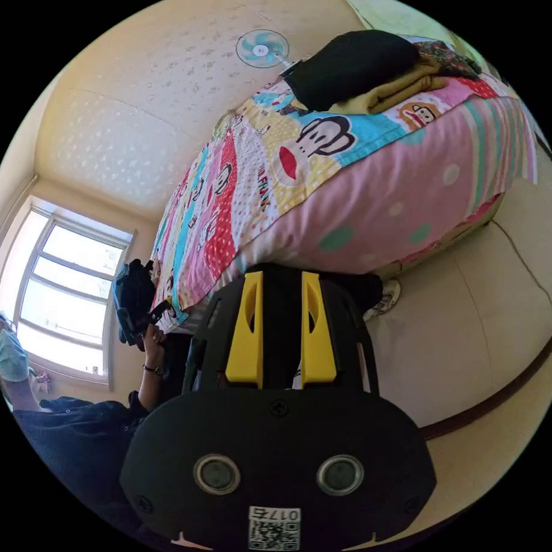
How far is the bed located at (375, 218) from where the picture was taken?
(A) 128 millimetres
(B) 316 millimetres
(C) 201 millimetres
C
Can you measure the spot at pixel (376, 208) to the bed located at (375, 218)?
18 millimetres
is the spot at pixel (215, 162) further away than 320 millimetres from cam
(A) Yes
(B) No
A
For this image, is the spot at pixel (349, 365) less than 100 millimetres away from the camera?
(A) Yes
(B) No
A
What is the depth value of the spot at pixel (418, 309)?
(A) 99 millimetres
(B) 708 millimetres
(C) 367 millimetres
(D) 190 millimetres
C
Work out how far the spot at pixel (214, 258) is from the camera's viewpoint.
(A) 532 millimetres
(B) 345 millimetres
B
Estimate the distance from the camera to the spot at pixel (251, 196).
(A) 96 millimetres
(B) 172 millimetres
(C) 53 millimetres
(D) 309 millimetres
D
